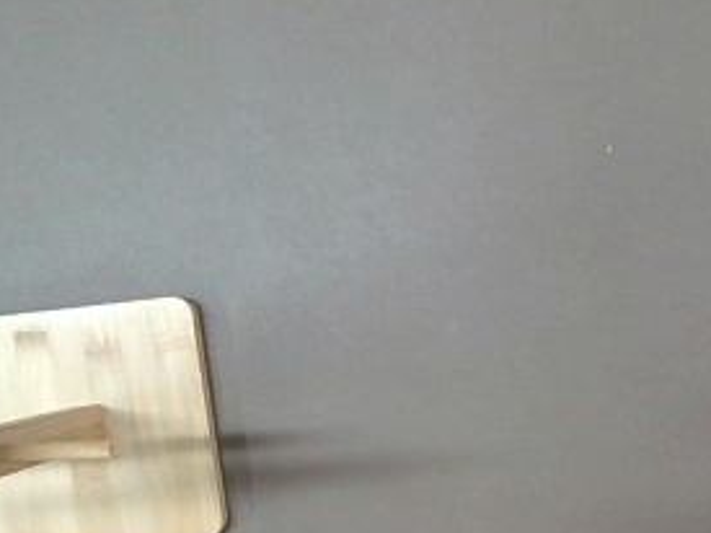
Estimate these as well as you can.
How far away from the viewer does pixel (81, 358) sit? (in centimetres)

67.8

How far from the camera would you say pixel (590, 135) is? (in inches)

24.9

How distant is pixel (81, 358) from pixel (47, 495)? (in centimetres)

9.3

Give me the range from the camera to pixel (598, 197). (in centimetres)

62.9

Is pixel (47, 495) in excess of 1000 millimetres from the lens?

No.

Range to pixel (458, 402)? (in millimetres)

642

